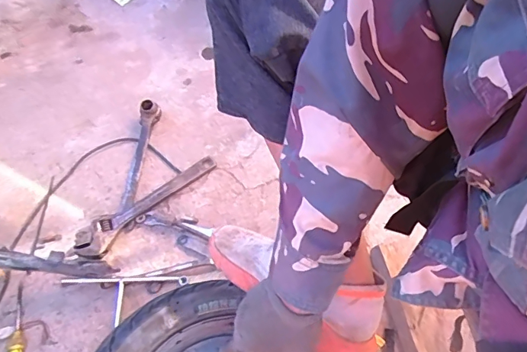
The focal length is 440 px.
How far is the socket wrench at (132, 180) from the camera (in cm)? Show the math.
Opposite edges: (151, 100), (129, 209)
True size parallel to the image plane ≈ 21.8 cm
Size in pixels = √((151 - 129)² + (209 - 100)²) = 111 px
Distance from the camera = focal length × true size / size in pixels = 440 × 21.8 / 111 = 86.4 cm
